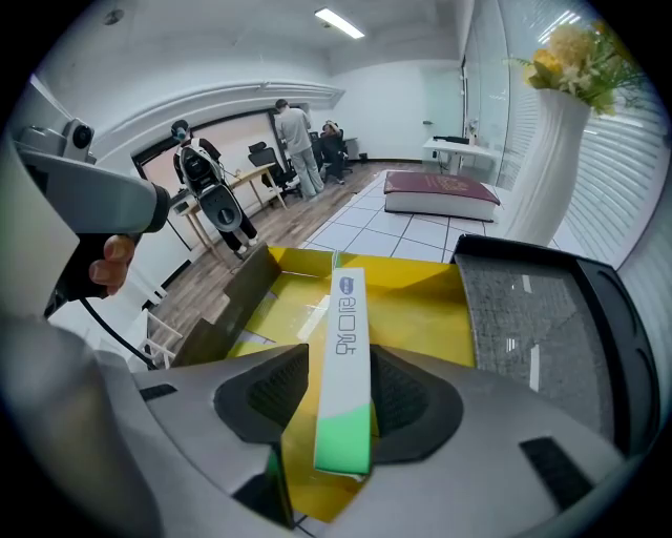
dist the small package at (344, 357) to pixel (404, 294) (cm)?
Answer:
11.6 cm.
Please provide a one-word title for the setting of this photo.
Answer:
Office
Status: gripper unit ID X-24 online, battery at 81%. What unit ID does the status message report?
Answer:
The unit ID is X-24.
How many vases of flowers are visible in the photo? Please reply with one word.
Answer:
One
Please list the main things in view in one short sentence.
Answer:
The view shows a white and green box held in a gripper, a yellow-lined container, a dark red book, a vase of flowers, a grey tray with a black rim, and people in a room.
